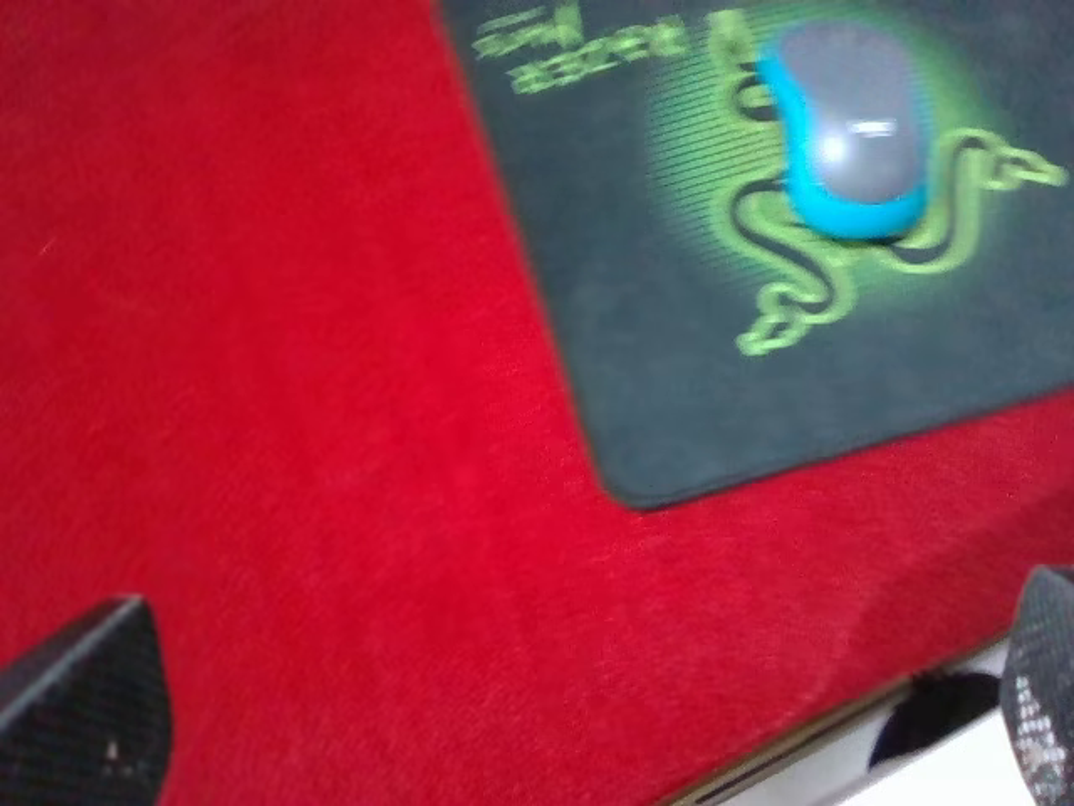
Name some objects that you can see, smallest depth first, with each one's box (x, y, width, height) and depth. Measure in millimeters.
1. blue and gray mouse: [759, 20, 171, 220], 382 mm
2. black mouse pad: [445, 0, 629, 507], 390 mm

